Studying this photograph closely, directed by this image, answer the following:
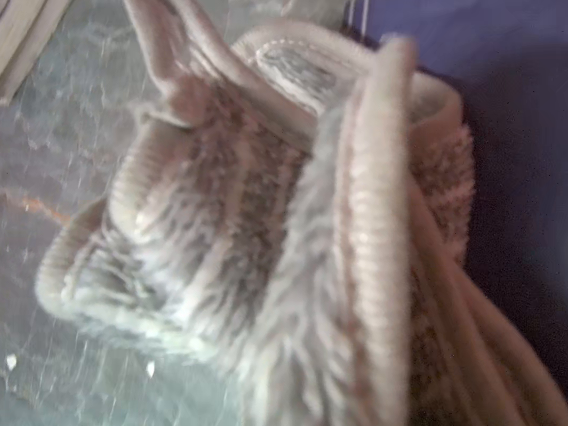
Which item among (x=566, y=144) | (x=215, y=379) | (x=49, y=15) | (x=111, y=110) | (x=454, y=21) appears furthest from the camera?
(x=49, y=15)

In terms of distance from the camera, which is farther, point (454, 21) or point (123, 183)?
point (454, 21)

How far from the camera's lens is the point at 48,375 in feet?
0.64

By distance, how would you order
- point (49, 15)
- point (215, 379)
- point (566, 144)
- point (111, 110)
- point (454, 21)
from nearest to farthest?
point (566, 144) → point (454, 21) → point (215, 379) → point (111, 110) → point (49, 15)

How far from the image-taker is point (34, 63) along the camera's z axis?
237mm

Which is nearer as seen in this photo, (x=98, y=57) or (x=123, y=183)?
(x=123, y=183)

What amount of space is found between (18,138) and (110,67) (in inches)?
3.17

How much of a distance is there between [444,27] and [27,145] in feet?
0.76

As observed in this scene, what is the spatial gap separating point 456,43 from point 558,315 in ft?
0.23

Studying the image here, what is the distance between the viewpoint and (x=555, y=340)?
0.07 metres

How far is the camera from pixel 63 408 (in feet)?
0.61

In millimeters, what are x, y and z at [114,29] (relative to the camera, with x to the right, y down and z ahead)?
(-82, -86, 200)

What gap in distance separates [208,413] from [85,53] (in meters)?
0.18

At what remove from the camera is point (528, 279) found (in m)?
0.07

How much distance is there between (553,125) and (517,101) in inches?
0.40

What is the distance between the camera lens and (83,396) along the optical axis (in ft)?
0.59

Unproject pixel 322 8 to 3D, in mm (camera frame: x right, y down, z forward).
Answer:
(15, -70, 133)

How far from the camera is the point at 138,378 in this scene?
0.16 meters

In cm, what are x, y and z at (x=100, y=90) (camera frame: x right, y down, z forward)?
(-9.0, -5.7, 20.0)

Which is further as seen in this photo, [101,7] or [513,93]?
[101,7]

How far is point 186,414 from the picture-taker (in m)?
0.14

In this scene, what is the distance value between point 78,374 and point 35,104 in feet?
0.47

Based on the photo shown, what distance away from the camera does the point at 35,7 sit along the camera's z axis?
0.21 m
